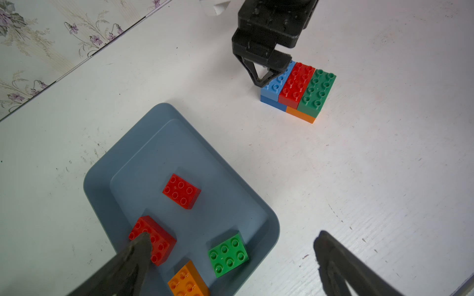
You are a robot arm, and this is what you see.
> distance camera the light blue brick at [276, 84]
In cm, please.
25.5 cm.
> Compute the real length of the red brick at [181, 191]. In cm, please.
I make the red brick at [181, 191] about 5.2 cm.
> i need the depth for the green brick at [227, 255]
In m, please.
It's roughly 0.219 m from the lens.
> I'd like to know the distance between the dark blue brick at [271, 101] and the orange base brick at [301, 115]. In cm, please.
The distance is about 5.3 cm.
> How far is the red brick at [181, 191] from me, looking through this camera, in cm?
The red brick at [181, 191] sits about 25.3 cm away.
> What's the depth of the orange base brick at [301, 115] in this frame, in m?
It's about 0.266 m away.
